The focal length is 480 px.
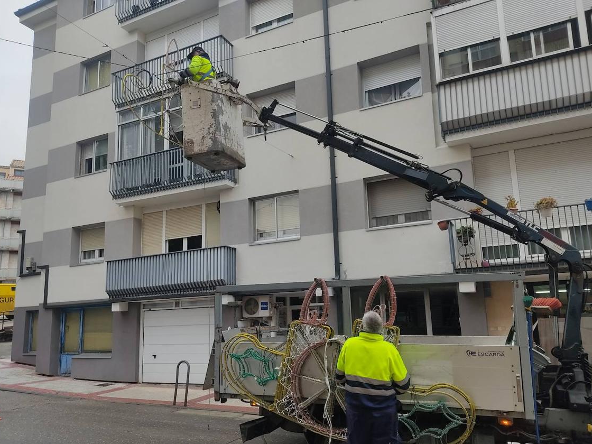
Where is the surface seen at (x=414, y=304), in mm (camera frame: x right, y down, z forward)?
(2704, 1886, 10948)

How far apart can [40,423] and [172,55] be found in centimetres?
1123

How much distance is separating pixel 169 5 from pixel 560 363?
14.8 m

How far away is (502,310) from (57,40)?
18113mm

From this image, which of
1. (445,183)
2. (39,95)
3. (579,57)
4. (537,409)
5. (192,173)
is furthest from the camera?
(39,95)

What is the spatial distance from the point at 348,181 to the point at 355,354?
7.78m

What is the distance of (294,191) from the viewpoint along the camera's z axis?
13125 mm

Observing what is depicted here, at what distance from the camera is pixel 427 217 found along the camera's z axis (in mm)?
11514

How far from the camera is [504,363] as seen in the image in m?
5.18

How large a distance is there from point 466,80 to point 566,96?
200 cm

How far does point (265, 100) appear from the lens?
14.4 m

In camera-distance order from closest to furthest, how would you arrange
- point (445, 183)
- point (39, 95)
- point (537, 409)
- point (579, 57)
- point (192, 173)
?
point (537, 409) < point (445, 183) < point (579, 57) < point (192, 173) < point (39, 95)

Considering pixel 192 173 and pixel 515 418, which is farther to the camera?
pixel 192 173

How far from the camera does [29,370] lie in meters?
16.9

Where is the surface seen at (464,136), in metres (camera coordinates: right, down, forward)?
(3.75, -1.90, 10.72)

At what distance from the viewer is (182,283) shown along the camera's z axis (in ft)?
44.9

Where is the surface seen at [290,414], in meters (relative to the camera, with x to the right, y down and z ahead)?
(-0.07, 2.45, 6.09)

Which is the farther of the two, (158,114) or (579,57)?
(158,114)

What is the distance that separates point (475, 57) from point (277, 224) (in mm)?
6444

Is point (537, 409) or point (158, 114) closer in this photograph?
point (537, 409)

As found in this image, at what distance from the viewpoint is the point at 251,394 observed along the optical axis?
646cm

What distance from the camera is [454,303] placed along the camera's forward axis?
1070 cm

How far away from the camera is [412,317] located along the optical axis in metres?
11.0
